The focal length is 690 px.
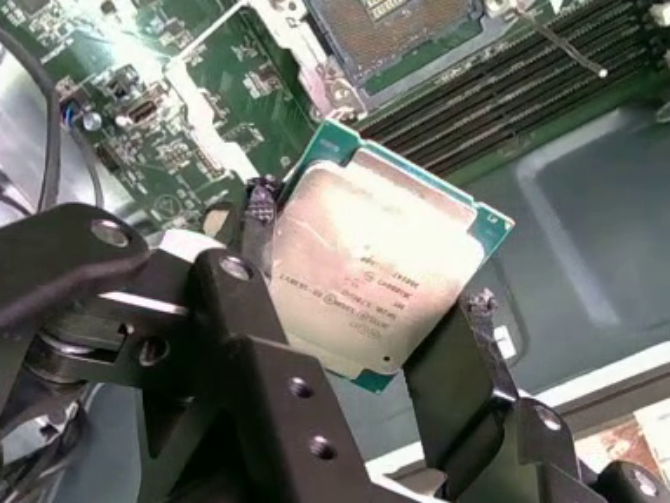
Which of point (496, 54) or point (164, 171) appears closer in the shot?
point (496, 54)

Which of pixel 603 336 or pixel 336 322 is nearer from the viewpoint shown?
pixel 336 322

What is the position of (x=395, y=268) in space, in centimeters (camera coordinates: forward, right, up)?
(14.7, 1.3, -0.4)

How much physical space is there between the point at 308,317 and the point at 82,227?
0.060 meters

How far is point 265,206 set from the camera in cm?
14.4

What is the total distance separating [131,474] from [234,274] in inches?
8.14

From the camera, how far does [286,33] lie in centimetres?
27.4

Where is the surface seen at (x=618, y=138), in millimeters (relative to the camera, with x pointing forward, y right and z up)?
(295, 118, 47)

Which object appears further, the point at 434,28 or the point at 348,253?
the point at 434,28

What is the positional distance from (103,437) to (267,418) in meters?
0.271

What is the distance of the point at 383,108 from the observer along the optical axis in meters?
0.301

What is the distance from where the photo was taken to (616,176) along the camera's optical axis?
10.83 inches

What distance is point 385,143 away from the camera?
12.15 inches

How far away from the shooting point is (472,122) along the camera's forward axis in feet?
0.999

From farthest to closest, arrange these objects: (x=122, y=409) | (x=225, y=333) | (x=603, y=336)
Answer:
(x=122, y=409) > (x=603, y=336) > (x=225, y=333)

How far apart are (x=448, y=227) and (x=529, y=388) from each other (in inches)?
3.24

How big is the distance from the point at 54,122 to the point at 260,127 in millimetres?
85

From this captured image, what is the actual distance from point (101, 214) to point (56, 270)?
0.066 ft

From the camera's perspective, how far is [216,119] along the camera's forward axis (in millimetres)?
303

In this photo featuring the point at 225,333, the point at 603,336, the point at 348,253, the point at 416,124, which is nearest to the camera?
the point at 225,333

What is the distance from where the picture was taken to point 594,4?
0.281 metres

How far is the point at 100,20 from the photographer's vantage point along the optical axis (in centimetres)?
28.1

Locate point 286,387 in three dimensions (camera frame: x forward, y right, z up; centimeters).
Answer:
(8.7, -0.6, -1.7)
